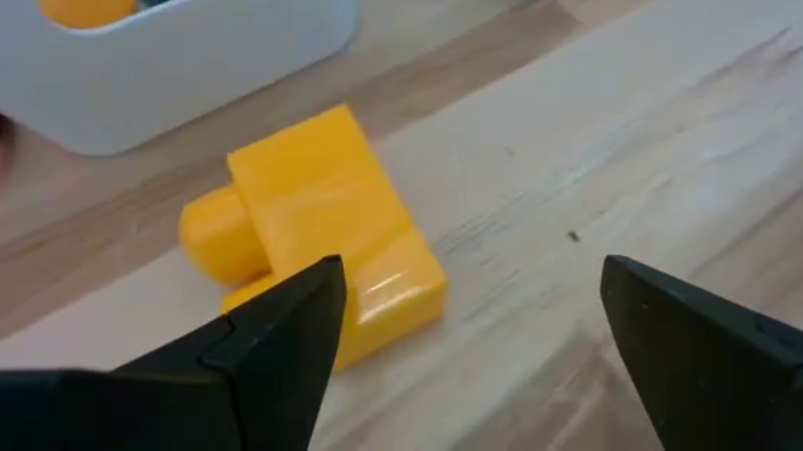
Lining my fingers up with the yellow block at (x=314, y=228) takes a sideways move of 4.3 centimetres to the left.
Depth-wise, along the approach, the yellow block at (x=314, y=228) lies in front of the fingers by 1.6 centimetres.
